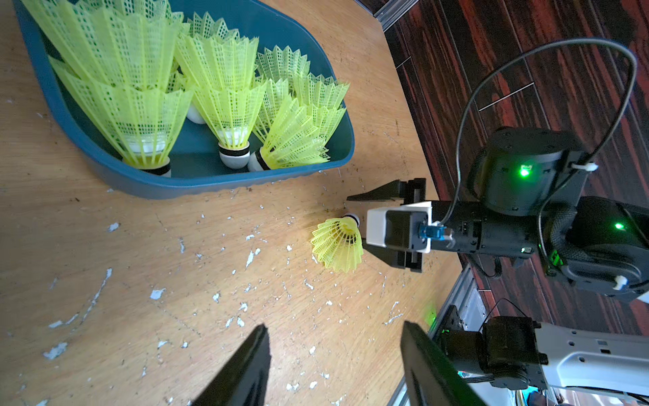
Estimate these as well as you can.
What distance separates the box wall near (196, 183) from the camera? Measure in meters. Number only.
0.141
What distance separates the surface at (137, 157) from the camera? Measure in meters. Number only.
0.149
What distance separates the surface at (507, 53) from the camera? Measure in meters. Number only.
0.547
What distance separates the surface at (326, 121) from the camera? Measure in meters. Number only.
0.252
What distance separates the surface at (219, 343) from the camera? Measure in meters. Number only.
0.186
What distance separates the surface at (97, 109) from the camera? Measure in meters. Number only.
0.121
